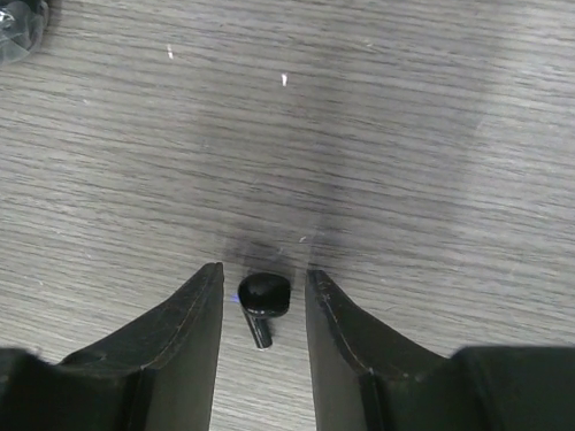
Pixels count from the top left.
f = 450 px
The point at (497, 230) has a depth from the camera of 5.4 inches.
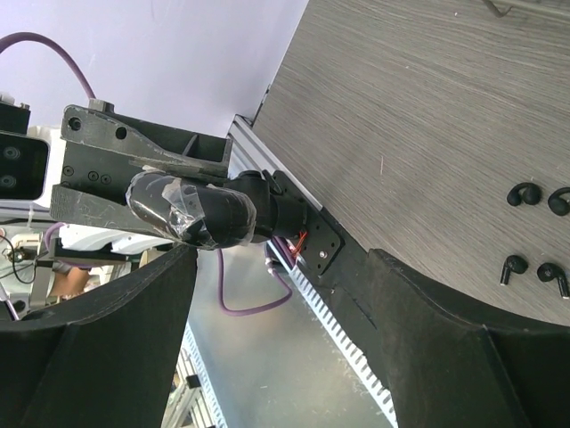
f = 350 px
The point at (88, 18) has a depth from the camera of 20.5 inches.
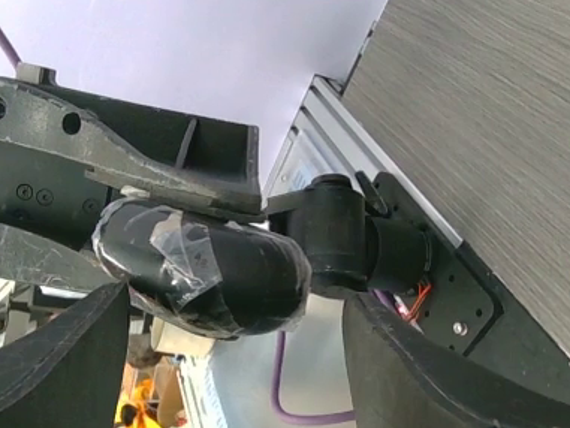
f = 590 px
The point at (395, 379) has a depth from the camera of 3.7 inches.
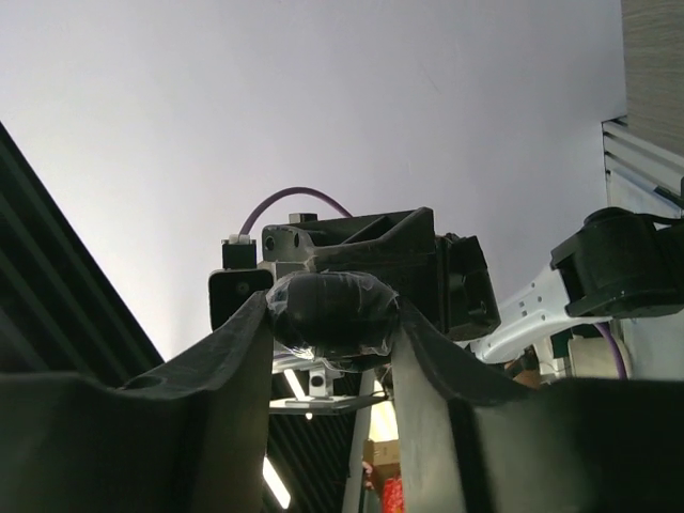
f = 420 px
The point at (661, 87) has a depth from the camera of 16.9 inches.
